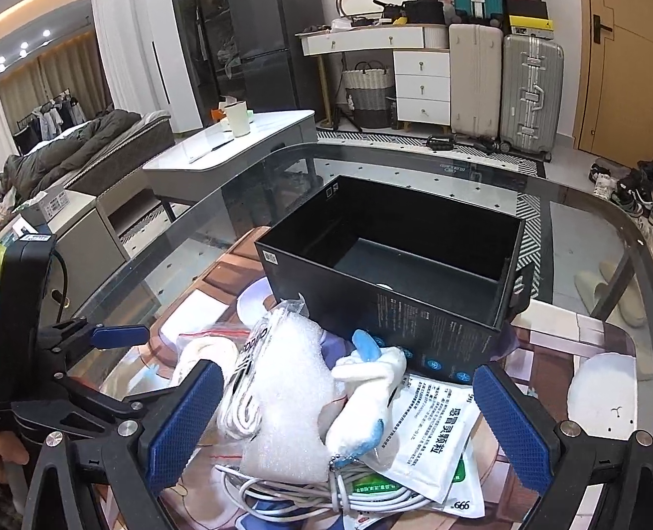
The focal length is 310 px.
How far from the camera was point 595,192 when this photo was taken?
98.2cm

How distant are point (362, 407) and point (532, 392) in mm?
134

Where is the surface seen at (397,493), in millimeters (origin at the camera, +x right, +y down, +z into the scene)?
(34, 118, 123)

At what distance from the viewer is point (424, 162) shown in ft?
1.57

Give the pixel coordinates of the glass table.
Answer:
(582, 212)

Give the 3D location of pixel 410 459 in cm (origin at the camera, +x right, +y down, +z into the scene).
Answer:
(4.5, 10.6, 13.9)

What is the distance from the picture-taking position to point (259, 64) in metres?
1.92

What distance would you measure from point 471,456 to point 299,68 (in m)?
2.30

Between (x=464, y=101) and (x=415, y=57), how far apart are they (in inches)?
15.33

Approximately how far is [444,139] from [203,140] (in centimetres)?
127.5

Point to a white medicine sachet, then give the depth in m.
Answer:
[433,437], 0.150 m

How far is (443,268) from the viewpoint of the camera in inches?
10.72

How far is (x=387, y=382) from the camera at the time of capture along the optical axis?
15.9 cm

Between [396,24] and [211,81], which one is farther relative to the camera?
[211,81]

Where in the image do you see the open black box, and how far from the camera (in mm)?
(398, 262), 288 mm

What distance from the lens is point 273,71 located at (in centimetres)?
191.0

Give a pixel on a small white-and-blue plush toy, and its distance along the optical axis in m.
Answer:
[368,402], 0.145 m

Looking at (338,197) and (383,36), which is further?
(383,36)

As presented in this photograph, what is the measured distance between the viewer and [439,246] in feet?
0.88

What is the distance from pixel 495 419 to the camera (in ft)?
0.26

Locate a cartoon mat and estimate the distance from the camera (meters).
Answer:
[578,357], 0.175 meters

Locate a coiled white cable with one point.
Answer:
(333, 491)

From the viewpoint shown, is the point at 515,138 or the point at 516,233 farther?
the point at 515,138
